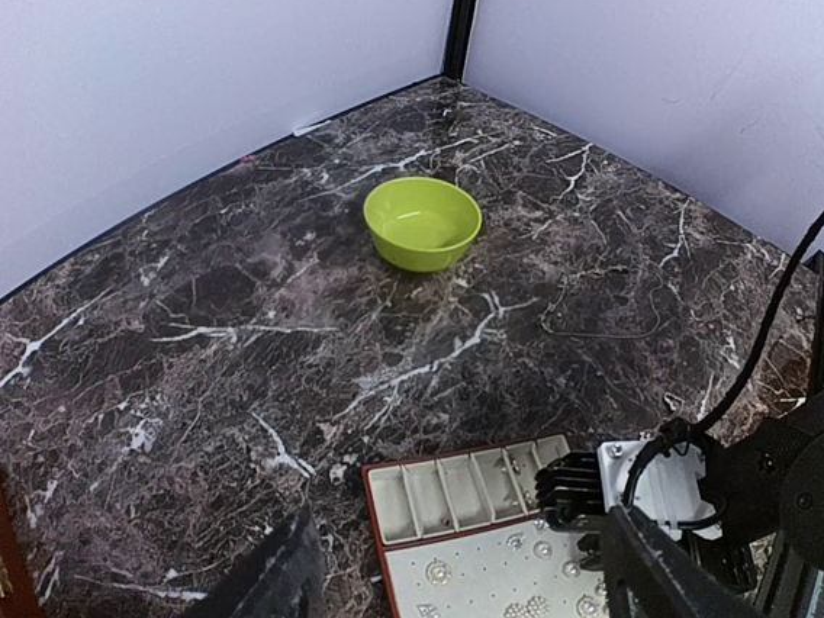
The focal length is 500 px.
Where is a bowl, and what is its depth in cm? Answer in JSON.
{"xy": [424, 221], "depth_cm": 52.2}
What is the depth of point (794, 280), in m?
0.578
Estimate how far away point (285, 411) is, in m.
0.361
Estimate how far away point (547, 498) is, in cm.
20.3
